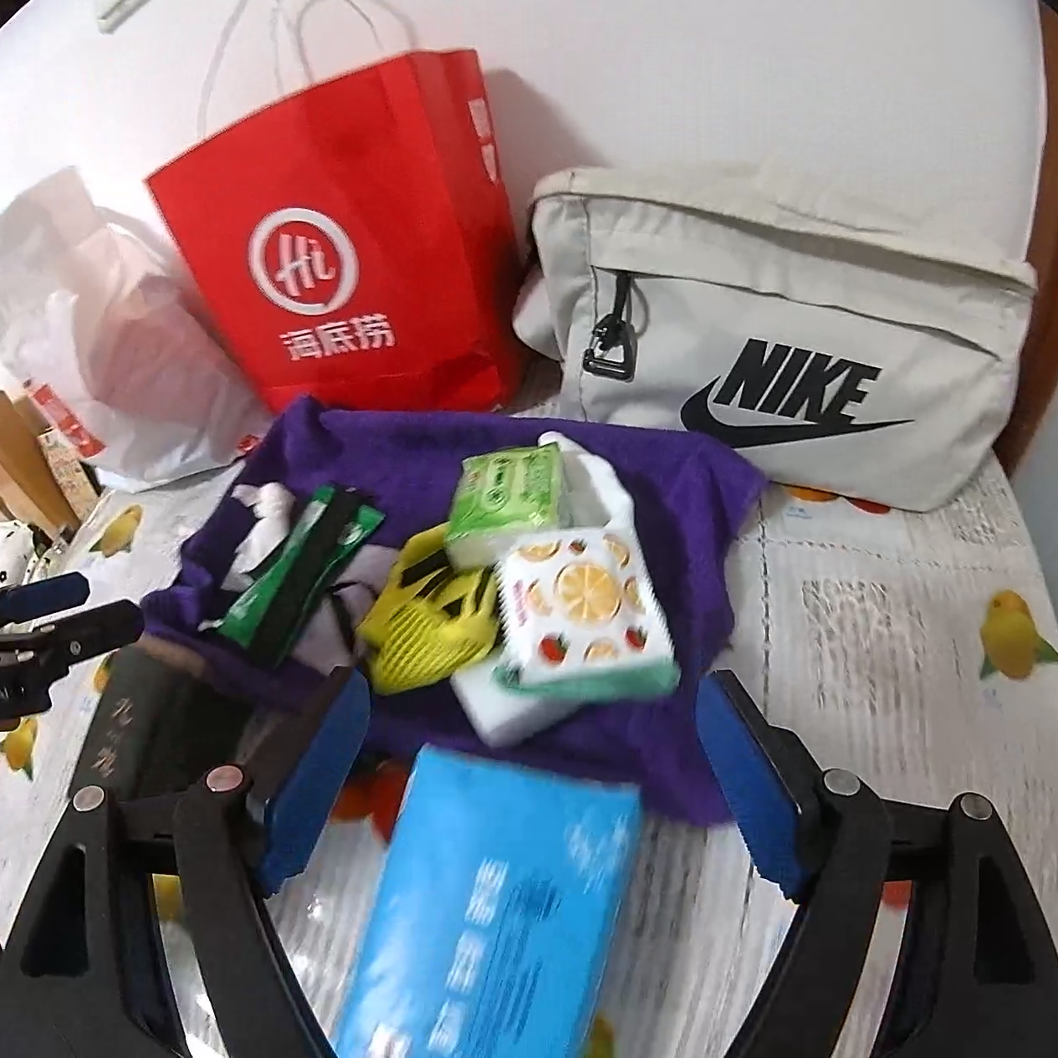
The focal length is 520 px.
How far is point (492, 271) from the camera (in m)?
0.316
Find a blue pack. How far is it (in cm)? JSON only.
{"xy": [496, 906], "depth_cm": 14.3}
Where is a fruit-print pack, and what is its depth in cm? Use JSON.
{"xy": [581, 610], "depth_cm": 20.0}
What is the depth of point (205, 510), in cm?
38.6
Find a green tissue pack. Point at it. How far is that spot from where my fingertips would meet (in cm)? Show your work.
Where the fingertips would meet: pixel (538, 681), depth ≈ 12.9 cm
Green tissue pack: pixel (506, 498), depth ≈ 23.0 cm
Forward = object depth − fingertip depth = 23.0 − 12.9 = 10.1 cm
Right of the fingertips ≈ -1.3 cm
Down from the fingertips ≈ -5.5 cm
Straight-line distance = √(forward² + right² + down²) = √(10.1² + (-1.3)² + (-5.5)²) = 11.6 cm
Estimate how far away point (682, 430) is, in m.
0.301
